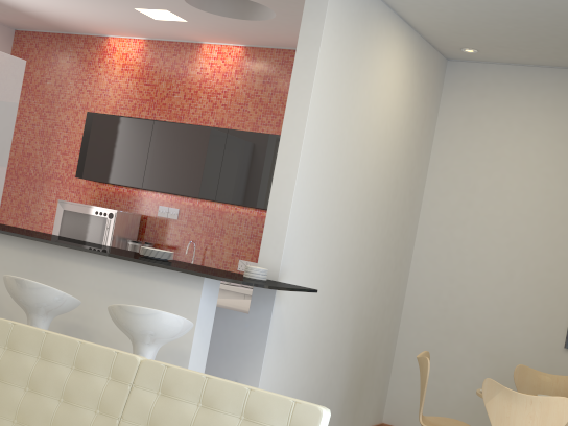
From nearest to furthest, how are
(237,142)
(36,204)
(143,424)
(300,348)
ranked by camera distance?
(143,424), (300,348), (237,142), (36,204)

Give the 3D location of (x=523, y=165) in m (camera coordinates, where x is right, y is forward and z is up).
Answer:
(1.91, 7.51, 0.38)

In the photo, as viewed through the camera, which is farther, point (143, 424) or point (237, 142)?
point (237, 142)

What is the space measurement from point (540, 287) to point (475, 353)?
73 cm

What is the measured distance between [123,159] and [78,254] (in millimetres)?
3395

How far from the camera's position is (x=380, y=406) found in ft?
25.2

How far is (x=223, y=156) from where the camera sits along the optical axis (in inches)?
327

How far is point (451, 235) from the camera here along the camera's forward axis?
7.70 m

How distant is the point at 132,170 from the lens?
871 cm

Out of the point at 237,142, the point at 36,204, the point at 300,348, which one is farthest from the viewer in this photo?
the point at 36,204

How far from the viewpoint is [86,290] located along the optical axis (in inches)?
213

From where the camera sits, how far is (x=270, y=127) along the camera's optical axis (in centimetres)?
852

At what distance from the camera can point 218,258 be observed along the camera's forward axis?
28.3 feet

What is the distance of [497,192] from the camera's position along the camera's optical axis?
7576 mm

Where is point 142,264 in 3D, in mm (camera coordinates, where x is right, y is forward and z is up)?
(-812, 5261, -297)

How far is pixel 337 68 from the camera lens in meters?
5.89

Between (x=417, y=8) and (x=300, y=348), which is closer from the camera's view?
(x=300, y=348)

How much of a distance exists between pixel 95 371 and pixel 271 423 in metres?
0.79

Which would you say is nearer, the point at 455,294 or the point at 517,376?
the point at 517,376

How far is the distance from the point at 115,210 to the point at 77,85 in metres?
1.70

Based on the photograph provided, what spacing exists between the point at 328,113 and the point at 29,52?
16.8ft

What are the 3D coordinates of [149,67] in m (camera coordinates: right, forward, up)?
(-1.34, 9.16, 1.45)

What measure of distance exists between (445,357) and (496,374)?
1.39ft
